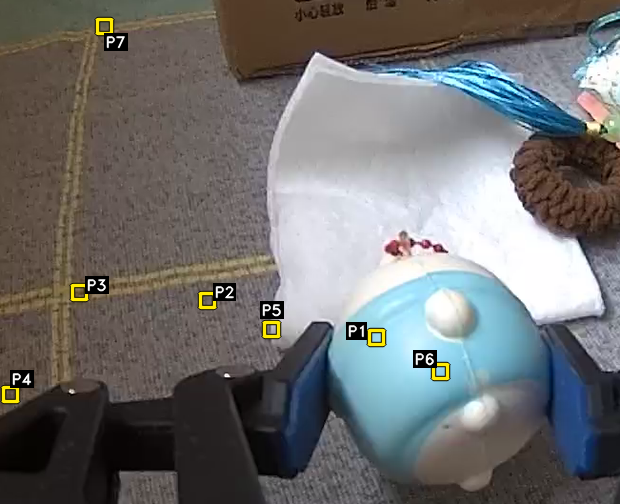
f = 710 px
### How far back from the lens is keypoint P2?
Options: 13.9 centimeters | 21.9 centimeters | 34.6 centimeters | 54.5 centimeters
21.9 centimeters

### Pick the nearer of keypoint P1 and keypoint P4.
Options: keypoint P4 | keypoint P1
keypoint P1

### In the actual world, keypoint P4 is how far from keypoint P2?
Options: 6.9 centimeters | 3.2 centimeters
6.9 centimeters

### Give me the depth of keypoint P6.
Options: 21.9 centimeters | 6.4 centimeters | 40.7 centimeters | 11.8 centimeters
11.8 centimeters

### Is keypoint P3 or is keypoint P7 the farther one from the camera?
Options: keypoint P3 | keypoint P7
keypoint P7

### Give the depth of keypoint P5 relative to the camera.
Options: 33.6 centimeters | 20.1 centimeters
20.1 centimeters

